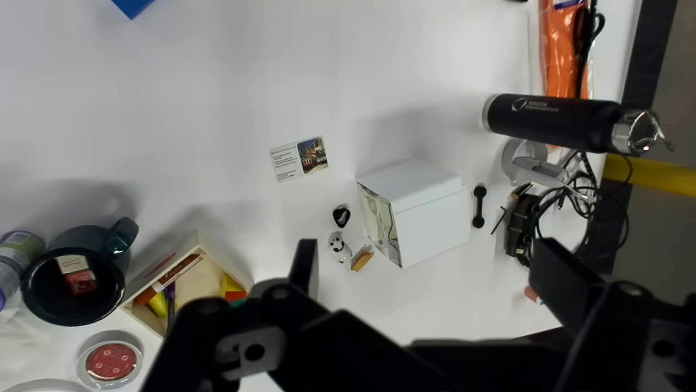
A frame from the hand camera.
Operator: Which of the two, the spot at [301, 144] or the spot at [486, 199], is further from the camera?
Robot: spot at [486, 199]
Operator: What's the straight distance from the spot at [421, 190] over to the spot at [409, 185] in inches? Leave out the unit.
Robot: 1.1
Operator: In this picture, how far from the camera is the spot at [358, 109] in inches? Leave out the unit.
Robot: 24.6
